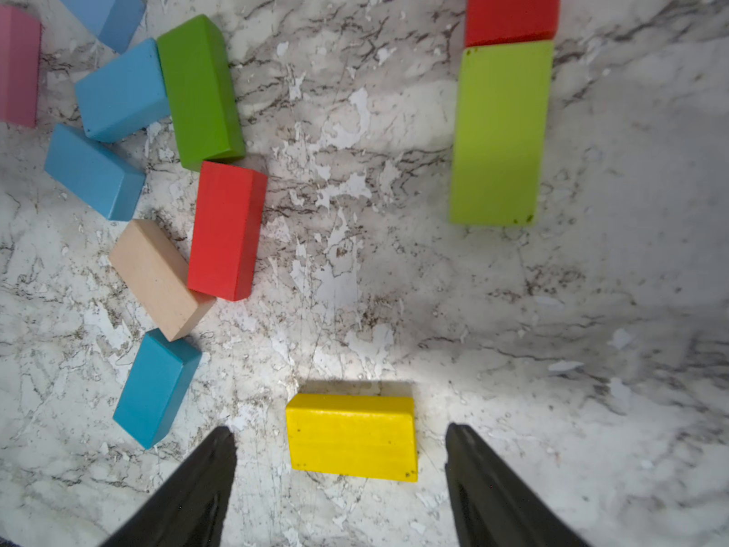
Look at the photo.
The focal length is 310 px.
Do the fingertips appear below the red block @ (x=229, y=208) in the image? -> Yes.
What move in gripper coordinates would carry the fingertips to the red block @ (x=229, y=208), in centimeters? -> Left: 5.1 centimeters, up: 4.8 centimeters, forward: 8.1 centimeters.
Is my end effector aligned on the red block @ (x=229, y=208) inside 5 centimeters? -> No.
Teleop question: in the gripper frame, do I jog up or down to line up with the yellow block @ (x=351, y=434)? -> Down.
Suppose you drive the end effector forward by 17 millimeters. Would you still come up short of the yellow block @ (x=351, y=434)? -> Yes.
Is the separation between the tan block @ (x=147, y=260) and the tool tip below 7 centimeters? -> No.
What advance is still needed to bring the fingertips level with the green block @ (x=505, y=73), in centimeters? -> Approx. 6.7 centimeters.
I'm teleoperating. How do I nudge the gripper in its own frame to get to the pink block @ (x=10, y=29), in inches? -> Left: 7.5 inches, up: 5.0 inches, forward: 6.1 inches.
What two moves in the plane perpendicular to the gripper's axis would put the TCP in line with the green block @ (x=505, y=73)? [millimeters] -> Right: 61 millimeters, up: 98 millimeters.
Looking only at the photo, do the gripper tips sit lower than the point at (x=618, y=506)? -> No.
